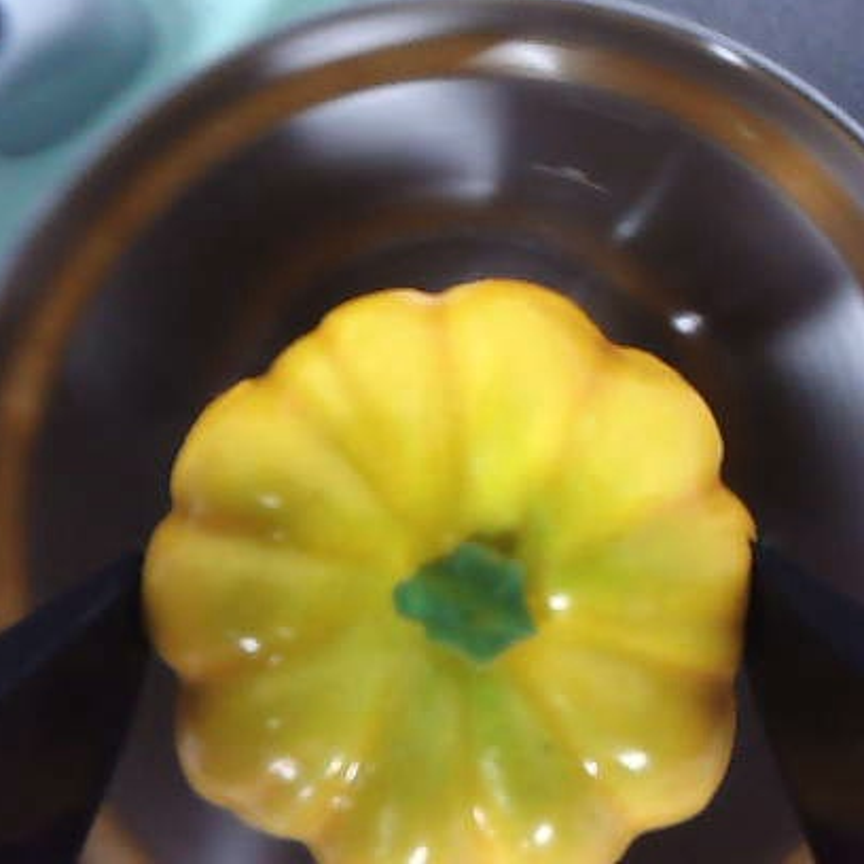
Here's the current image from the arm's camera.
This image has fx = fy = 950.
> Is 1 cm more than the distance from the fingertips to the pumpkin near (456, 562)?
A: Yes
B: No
B
